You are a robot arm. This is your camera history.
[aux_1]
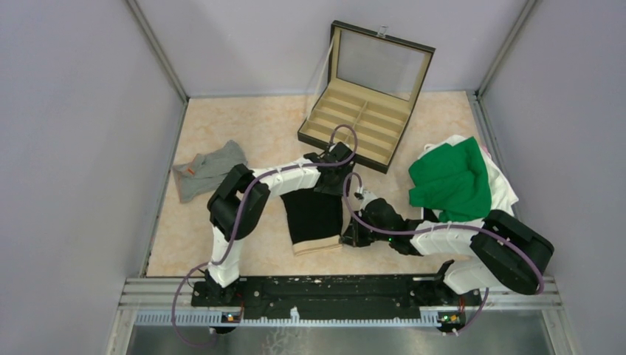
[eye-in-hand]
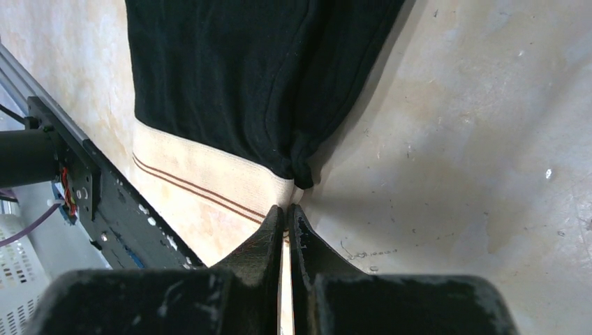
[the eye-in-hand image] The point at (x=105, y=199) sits 31.7 centimeters from the camera.
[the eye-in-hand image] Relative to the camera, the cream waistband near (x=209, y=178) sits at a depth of 19.7 centimeters.
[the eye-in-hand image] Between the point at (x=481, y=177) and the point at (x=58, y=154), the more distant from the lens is the point at (x=58, y=154).
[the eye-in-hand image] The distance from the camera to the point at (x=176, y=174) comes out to 22.1 centimeters.
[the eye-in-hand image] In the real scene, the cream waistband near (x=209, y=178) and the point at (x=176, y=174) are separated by 4.0 centimeters, point to point.
